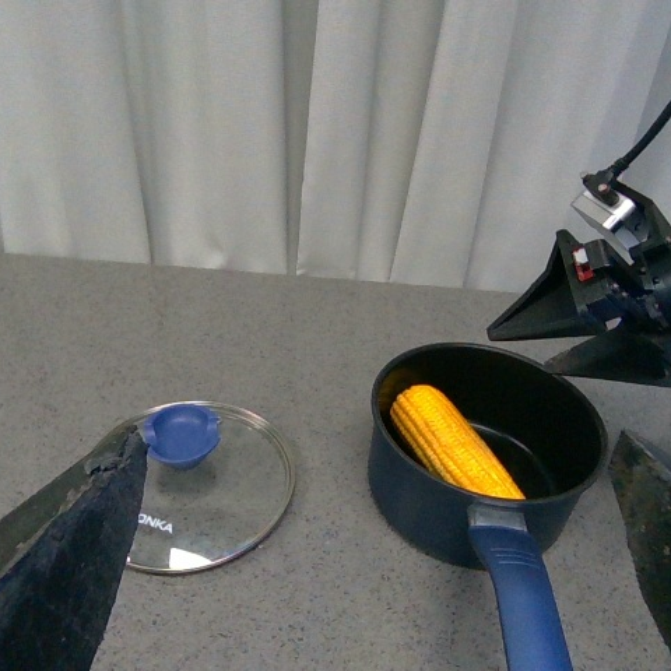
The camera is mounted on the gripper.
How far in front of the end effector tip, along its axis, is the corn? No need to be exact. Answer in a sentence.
Along the tool axis, the corn sits beyond the tool tip by 0.26 m.

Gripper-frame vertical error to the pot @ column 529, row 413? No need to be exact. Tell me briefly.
It's 0.21 m down.

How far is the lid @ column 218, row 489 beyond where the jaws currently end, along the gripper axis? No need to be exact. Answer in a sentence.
The forward offset of the lid @ column 218, row 489 from the gripper's fingertips along the approach axis is 0.24 m.

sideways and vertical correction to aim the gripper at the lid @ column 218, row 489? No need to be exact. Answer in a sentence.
In the wrist camera view, aligning the jaws with the lid @ column 218, row 489 takes a move of 0.09 m to the left and 0.24 m down.

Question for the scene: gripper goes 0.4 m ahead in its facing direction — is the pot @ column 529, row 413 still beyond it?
No.

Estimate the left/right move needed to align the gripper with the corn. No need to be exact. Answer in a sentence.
Laterally, the corn lies away from the gripper tips by 0.07 m to the right.

